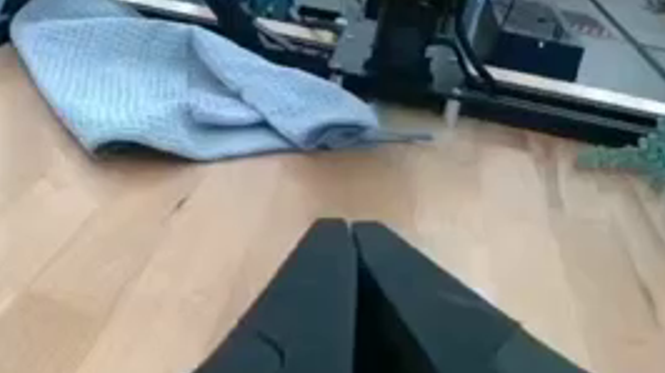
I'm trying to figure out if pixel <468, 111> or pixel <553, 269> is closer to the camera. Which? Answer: pixel <553, 269>
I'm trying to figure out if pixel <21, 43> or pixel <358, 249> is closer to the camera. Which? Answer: pixel <358, 249>
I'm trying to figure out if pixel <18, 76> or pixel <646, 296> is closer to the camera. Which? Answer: pixel <646, 296>
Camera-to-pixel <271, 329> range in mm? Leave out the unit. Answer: 77
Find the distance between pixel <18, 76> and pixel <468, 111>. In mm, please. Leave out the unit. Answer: 401
